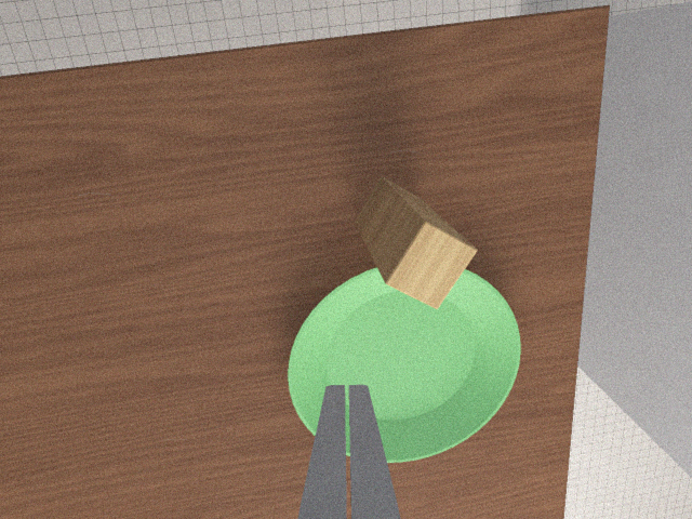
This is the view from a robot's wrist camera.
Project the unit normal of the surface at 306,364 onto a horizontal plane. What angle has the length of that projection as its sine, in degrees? 31
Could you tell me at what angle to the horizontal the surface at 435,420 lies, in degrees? 29
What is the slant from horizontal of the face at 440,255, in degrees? 0
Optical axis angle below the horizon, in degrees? 67
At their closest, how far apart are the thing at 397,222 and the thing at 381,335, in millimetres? 11
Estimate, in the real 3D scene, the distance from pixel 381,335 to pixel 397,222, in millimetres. 162
